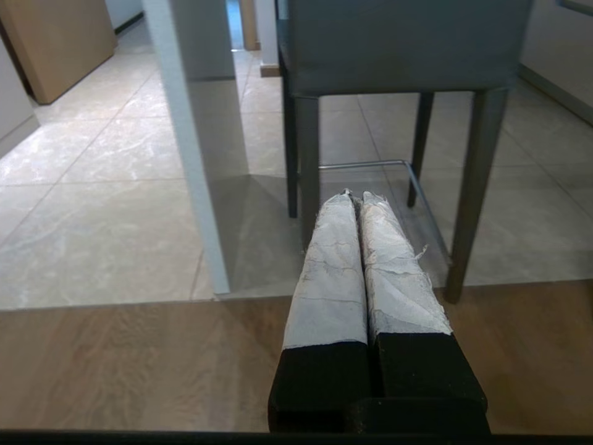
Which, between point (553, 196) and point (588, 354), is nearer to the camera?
point (588, 354)

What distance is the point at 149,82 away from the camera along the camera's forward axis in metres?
2.55

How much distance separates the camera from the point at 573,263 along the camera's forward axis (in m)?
1.10

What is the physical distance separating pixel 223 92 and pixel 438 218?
0.78 m

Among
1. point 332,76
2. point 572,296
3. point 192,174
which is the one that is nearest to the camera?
point 332,76

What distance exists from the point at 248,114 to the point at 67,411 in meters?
1.56

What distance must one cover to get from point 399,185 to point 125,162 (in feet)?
3.69

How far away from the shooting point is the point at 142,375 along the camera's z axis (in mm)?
902

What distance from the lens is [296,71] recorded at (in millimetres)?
653

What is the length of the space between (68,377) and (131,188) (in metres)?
0.79

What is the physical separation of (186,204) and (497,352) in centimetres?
107.2

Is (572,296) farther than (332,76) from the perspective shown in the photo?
Yes

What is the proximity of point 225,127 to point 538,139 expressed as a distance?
55.25 inches

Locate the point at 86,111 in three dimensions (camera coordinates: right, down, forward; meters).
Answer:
(-1.111, -0.589, 2.190)

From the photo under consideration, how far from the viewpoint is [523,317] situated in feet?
3.17

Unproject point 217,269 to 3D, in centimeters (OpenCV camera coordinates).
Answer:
(-19.6, 11.9, 101.8)

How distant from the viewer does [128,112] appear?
85.45 inches

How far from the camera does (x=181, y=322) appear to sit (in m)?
1.01

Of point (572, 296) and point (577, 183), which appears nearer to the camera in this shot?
point (572, 296)

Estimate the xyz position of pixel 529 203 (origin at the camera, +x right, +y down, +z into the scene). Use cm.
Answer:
(81.3, -6.6, 134.7)

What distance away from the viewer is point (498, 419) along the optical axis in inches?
30.37

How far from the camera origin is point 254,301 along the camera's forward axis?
1052mm

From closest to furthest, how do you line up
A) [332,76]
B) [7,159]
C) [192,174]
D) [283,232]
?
1. [332,76]
2. [192,174]
3. [283,232]
4. [7,159]
